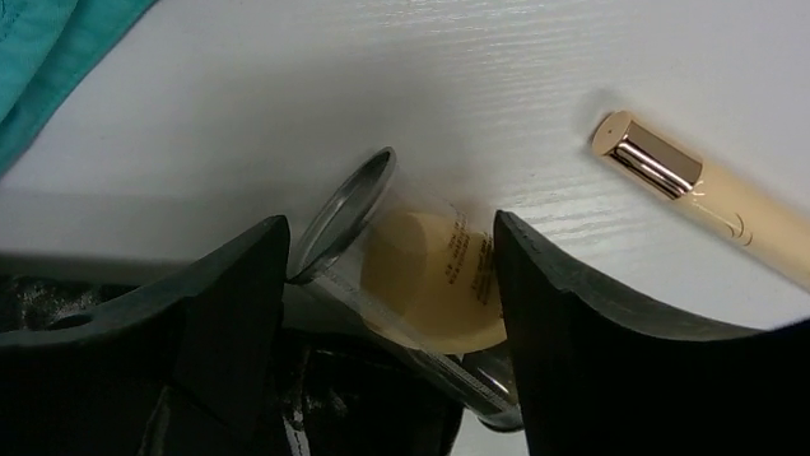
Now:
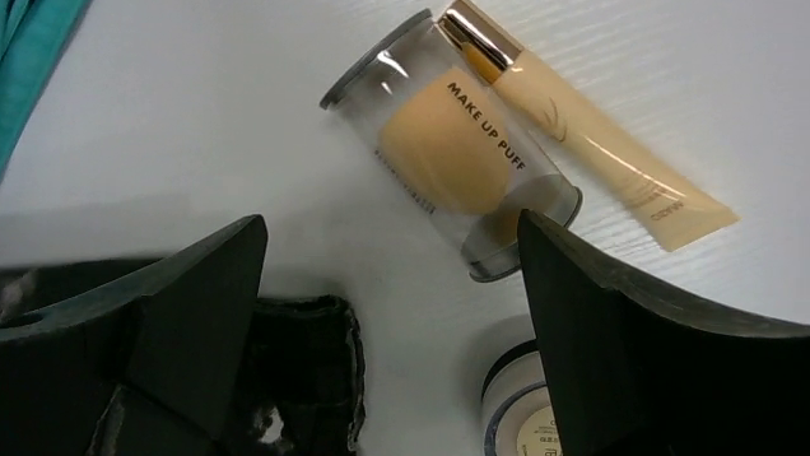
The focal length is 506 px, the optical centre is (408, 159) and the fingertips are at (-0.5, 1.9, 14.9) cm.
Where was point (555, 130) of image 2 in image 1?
[739, 238]
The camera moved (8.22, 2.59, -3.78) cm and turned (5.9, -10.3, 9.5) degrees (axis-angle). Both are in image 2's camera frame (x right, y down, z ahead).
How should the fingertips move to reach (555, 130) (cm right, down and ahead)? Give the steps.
Same point in image 1: (739, 238)
Lens distortion: small
With the camera's turn undone = (739, 238) rotated by (-5.9, 10.3, -9.5) degrees = (911, 235)
Disparity in x = 911 - 555 = 356 px
Pixels from centre = 911 - 408 = 503 px
Depth = (focal length * move right - pixels from centre * move ahead) / disparity = (506 * 8.22 - 503 * (-3.78)) / 356 = (4159.32 - (-1901.34)) / 356 = 6060.66 / 356 = 17.0 cm
Right of the camera = (x - centre x) * depth / focal length = (555 - 408) * 17.0 / 506 = 4.9 cm
Down from the camera = (y - centre y) * depth / focal length = (130 - 159) * 17.0 / 506 = -1.0 cm
From the fingertips = (right, down, depth) - fingertips = (4.9, -1.0, 17.0) - (-0.5, 1.9, 14.9) = (5.4, -2.9, 2.1) cm
Between the fingers? no
